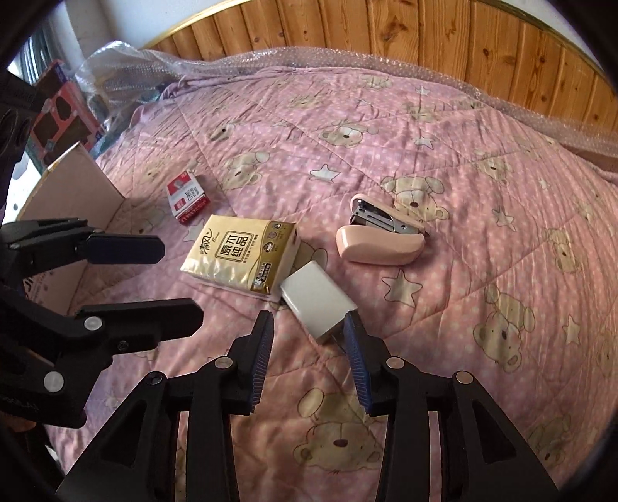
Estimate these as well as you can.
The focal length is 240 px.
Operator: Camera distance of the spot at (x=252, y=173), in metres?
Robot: 0.232 m
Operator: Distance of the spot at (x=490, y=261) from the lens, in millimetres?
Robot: 143 mm
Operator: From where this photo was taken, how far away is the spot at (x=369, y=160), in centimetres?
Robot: 21.6 cm
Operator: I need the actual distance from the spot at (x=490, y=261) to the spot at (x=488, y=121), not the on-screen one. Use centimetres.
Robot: 27.6 cm
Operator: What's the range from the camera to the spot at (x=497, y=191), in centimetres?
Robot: 17.5 cm
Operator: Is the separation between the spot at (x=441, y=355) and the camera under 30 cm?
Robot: yes
